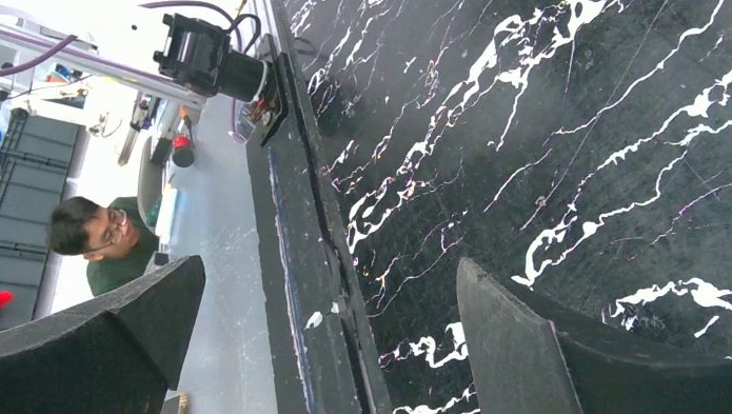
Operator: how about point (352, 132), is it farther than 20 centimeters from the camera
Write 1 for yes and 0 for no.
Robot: 1
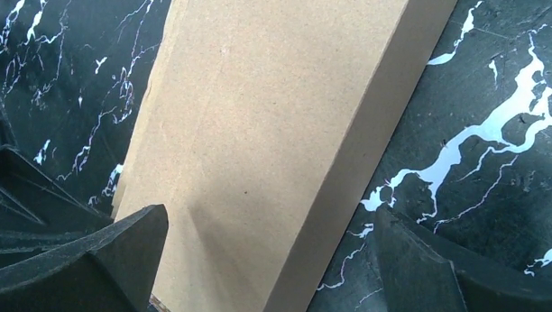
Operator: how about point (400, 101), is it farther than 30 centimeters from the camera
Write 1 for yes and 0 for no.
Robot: 0
